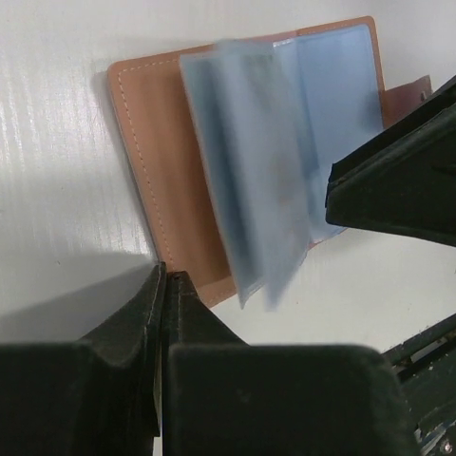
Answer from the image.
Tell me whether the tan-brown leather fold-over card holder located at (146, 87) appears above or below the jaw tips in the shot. above
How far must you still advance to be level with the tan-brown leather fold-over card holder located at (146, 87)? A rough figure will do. 0.04 m
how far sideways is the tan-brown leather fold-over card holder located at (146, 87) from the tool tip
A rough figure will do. 0.01 m left
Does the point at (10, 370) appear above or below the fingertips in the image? below
